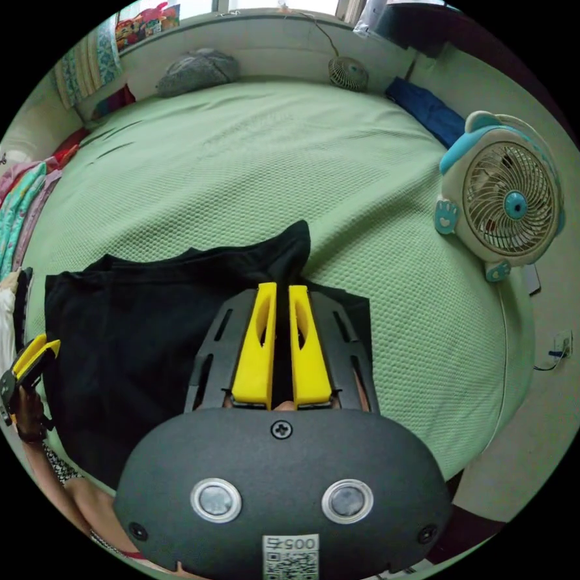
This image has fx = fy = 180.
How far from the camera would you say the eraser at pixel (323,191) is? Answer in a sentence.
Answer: I don't see an eraser.
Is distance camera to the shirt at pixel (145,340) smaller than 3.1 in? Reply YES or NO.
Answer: NO
